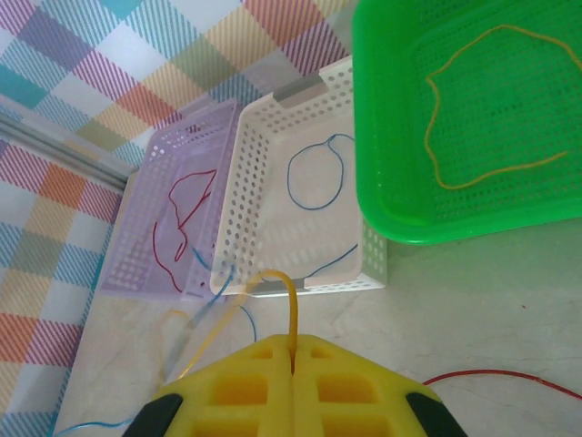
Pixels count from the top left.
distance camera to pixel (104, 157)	88.5 centimeters.
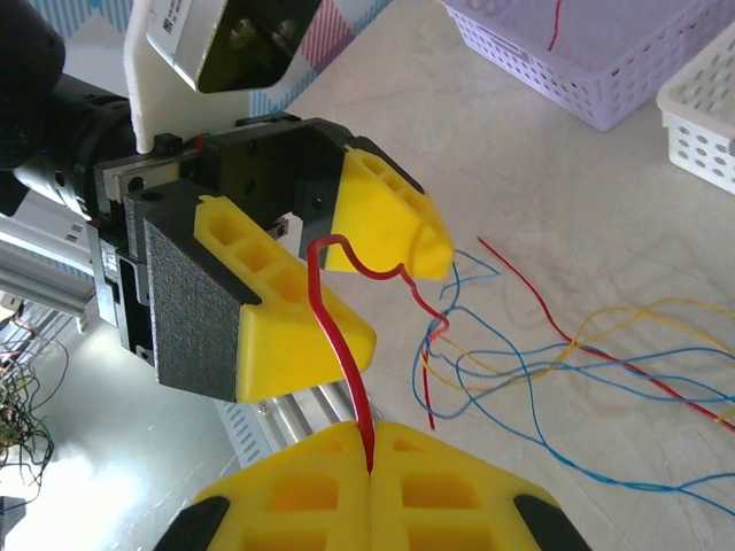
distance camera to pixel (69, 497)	58.0 centimeters.
